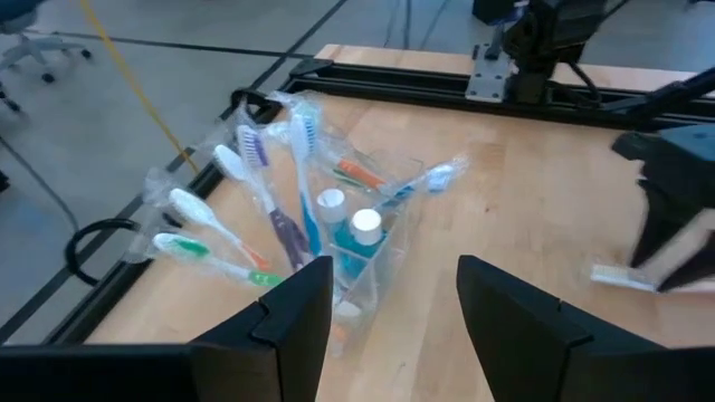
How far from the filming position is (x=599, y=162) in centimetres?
44.1

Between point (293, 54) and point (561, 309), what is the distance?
284.5 cm

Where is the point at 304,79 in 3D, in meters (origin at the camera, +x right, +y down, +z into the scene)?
(-0.095, -0.214, 0.616)

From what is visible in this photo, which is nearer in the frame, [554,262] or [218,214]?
[554,262]

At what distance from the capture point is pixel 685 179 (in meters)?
0.251

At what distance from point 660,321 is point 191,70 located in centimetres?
292.8

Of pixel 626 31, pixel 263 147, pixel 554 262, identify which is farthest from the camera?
pixel 626 31

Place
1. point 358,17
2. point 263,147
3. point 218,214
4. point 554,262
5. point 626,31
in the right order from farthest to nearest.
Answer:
point 358,17
point 626,31
point 218,214
point 554,262
point 263,147

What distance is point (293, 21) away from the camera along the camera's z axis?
306.5 cm

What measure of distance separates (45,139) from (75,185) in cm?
62.2

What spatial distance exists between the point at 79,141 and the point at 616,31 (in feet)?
11.433

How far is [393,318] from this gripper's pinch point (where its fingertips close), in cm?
23.5

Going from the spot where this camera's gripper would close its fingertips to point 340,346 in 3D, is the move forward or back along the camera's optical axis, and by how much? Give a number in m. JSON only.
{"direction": "forward", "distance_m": 0.205}

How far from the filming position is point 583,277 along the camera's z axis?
1.111 feet

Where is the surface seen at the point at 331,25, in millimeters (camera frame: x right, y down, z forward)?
(-238, -1468, 2937)

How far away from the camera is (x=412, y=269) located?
0.361 meters

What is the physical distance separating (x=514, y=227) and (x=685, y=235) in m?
0.139

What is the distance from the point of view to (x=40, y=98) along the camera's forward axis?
8.121 feet

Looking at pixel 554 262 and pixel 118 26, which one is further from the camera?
pixel 118 26

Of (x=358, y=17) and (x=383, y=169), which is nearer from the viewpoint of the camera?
(x=383, y=169)

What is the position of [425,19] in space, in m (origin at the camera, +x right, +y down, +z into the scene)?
(0.512, -1.469, 2.847)

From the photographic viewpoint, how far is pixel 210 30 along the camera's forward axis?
10.128ft

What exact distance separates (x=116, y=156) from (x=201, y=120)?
0.490 meters

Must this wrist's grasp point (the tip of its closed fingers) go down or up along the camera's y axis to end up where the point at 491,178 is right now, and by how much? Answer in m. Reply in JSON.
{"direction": "up", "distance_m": 0.052}

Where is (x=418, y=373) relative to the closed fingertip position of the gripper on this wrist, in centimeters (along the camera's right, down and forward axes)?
(3.7, 11.8, 18.4)

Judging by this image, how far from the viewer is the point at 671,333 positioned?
0.975 feet

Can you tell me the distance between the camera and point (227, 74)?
2.512 m
